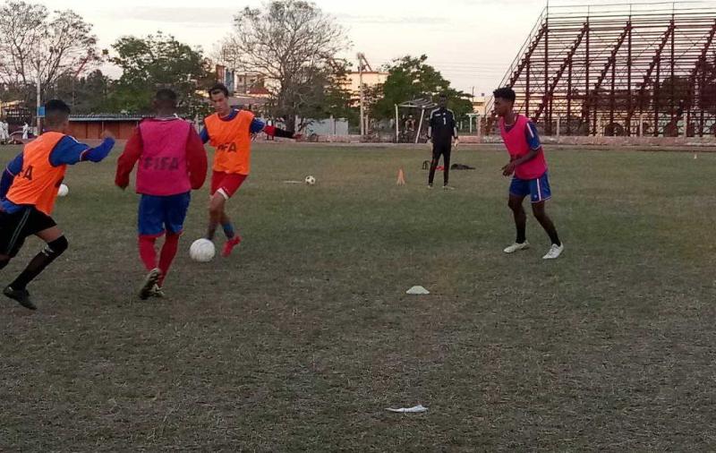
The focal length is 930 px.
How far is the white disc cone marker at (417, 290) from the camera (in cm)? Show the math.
Opposite edges: (406, 291), (429, 291)
Actual size across the line of sight ≈ 20.4 cm
Size in the image = 429 − 406 = 23 px
Distance = focal length × actual size ÷ size in the image = 930 × 20.4 ÷ 23 = 824.9 cm
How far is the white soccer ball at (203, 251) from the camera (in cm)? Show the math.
Opposite edges: (189, 250), (215, 250)
Actual size across the line of sight ≈ 27.4 cm
Size in the image = 215 − 189 = 26 px
Distance = focal length × actual size ÷ size in the image = 930 × 27.4 ÷ 26 = 980.1 cm
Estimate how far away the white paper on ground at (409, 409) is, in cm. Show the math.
Opposite edges: (387, 411), (426, 407)
Actual size across the line of sight ≈ 21.0 cm
Size in the image = √((426 − 387)² + (411 − 407)²) = 39 px
Distance = focal length × actual size ÷ size in the image = 930 × 21.0 ÷ 39 = 500.8 cm
